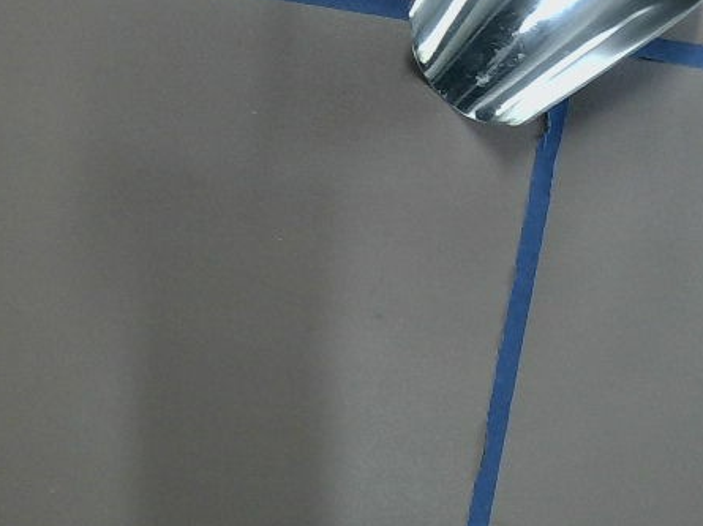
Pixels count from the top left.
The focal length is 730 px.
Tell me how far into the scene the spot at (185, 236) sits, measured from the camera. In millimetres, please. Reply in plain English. Looking through the camera, the spot at (185, 236) is about 341 mm away.
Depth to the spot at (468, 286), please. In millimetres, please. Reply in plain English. The z-distance from the camera to the spot at (468, 286) is 334 mm.
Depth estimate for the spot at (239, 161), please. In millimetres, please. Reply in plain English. The spot at (239, 161) is at a depth of 335 mm.
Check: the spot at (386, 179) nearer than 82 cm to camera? Yep.
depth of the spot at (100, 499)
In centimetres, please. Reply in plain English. The depth of the spot at (100, 499) is 35.9 cm.
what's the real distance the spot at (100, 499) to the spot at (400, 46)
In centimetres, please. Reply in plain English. The distance of the spot at (100, 499) from the spot at (400, 46) is about 25.6 cm.
